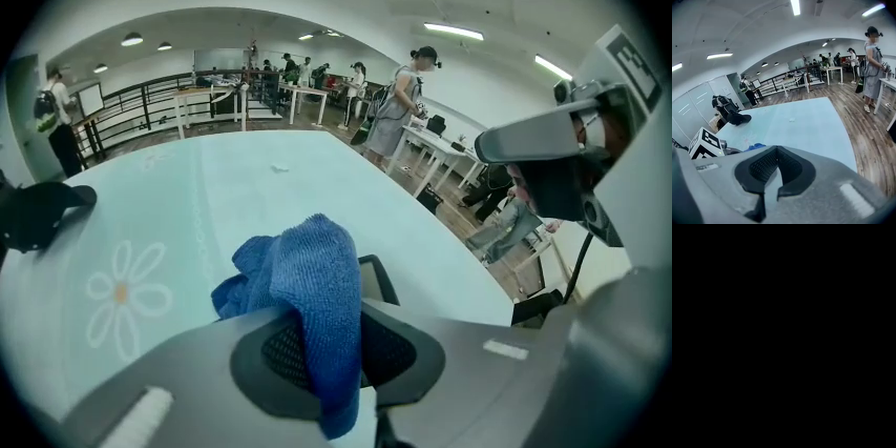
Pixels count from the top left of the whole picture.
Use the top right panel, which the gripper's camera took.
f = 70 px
Query: If you measured from the camera, would pixel (x=826, y=146) or pixel (x=744, y=105) be closer?
Result: pixel (x=826, y=146)
Query: Tell me how far into the scene pixel (x=720, y=86) sits, measured from the camera. Use meters. Digits only.
Result: 2.3
Query: How far into the scene is pixel (x=717, y=130), counting from the camera? Use meters. Digits only.
Result: 1.8
Query: closest to cam between pixel (x=748, y=107) and pixel (x=731, y=127)?
Result: pixel (x=731, y=127)
Query: Find the depth of pixel (x=795, y=119). Use meters. Digits only.
Result: 0.4
Query: Calculate the distance from pixel (x=717, y=130) to pixel (x=720, y=86). Use meters. Digits only.
Result: 2.2
